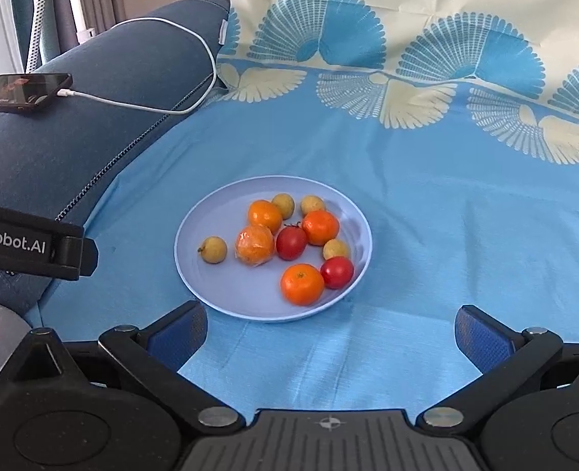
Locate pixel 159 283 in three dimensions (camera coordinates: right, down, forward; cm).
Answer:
(-12.9, 4.8, 36.1)

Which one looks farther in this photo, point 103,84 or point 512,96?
point 512,96

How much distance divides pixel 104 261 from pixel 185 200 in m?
0.125

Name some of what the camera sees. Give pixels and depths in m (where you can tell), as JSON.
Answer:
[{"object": "pale blue plate", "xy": [213, 298], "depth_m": 0.341}, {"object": "white charging cable", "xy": [137, 107]}, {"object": "patterned cloth", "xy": [515, 206], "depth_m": 0.419}, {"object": "phone", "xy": [21, 92], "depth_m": 0.348}, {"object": "blue sofa armrest", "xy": [29, 159], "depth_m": 0.334}]

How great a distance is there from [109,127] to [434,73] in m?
0.533

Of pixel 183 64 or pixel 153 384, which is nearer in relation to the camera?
pixel 153 384

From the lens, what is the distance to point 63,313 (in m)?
0.339

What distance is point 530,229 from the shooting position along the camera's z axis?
39.1 cm

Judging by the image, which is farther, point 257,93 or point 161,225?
point 257,93

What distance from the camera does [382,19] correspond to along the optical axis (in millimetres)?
586

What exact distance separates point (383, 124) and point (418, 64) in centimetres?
17.4

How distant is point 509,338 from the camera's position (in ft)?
0.291

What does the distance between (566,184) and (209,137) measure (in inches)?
20.90

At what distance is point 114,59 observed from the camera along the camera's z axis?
1.498 feet

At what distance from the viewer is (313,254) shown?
38.2 centimetres

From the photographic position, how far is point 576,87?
481mm

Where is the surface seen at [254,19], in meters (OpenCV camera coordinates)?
(-0.075, -0.400, 0.635)

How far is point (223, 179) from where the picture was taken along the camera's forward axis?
0.477m
